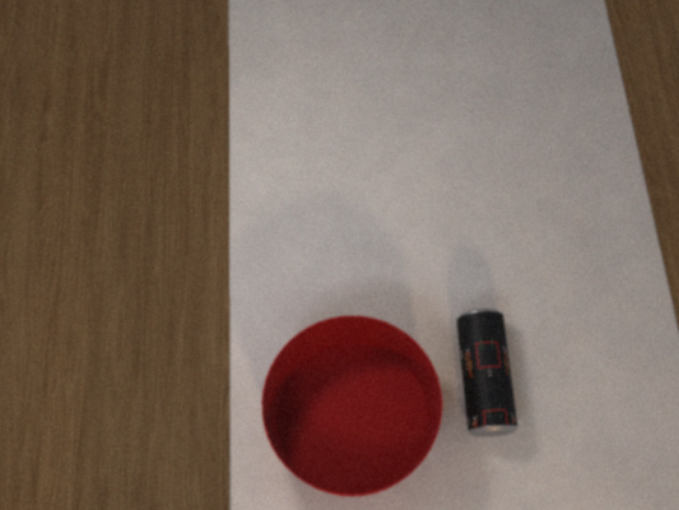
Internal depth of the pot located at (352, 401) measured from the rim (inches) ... 3.5
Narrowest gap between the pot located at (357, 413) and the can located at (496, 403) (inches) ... 1.4
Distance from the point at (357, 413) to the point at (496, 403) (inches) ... 6.0
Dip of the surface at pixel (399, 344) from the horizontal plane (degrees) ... 87
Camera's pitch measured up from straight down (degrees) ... 23
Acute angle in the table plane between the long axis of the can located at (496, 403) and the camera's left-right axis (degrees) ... 88
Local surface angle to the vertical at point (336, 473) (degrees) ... 90
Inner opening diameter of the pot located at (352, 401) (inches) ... 6.9
